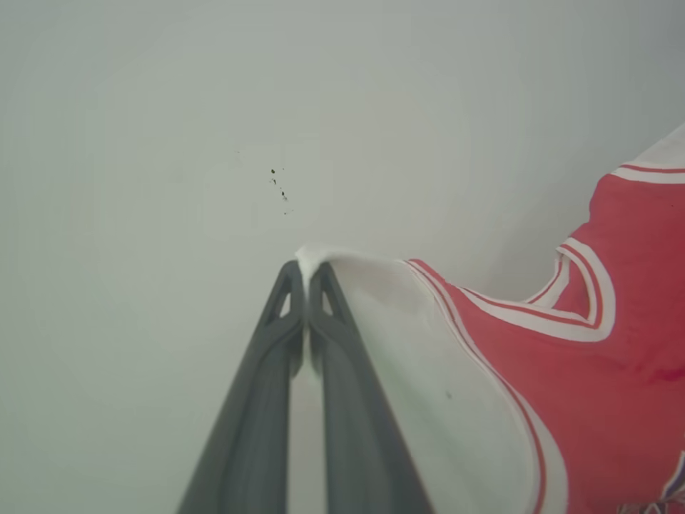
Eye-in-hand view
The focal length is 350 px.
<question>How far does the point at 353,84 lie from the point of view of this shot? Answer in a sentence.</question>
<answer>The point at 353,84 appears at a camera distance of 0.456 metres.</answer>
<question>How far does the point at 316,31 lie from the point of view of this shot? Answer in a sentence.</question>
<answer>The point at 316,31 appears at a camera distance of 0.410 metres.</answer>
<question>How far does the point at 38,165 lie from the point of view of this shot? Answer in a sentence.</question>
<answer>The point at 38,165 appears at a camera distance of 0.351 metres.</answer>
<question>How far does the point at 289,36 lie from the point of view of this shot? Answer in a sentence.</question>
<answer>The point at 289,36 appears at a camera distance of 0.402 metres.</answer>
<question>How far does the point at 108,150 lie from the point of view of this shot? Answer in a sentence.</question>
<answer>The point at 108,150 appears at a camera distance of 0.368 metres.</answer>
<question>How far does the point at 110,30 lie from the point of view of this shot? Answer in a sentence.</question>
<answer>The point at 110,30 appears at a camera distance of 0.349 metres.</answer>
